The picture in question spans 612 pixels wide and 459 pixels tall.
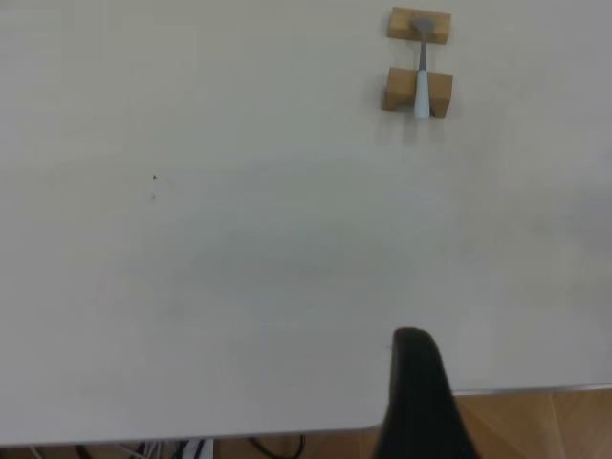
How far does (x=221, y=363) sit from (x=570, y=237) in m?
0.314

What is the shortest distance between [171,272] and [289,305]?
10.5 cm

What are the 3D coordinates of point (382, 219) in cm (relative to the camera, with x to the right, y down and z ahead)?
(6.2, -1.5, 51.9)

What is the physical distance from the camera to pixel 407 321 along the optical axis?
1.573 ft

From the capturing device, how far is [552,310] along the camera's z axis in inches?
18.97

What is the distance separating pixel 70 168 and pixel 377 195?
0.283m

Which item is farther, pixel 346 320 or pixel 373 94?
pixel 373 94

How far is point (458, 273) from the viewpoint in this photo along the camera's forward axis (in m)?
0.496

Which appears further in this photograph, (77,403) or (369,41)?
(369,41)

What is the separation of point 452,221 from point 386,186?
0.066 meters

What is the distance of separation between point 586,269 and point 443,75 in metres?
0.215

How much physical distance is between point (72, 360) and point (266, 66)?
0.330 metres

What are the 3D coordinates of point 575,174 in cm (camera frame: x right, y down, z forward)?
(23.7, -5.6, 53.4)

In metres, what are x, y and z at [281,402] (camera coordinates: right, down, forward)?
(-0.024, 0.128, 0.454)

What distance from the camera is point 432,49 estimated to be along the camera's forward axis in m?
0.599

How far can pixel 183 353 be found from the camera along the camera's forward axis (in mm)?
470

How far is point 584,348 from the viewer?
469 millimetres

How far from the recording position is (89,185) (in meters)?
0.536

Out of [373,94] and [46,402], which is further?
[373,94]

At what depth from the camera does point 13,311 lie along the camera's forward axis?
48.6cm

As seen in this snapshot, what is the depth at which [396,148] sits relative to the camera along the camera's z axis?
55.0 centimetres
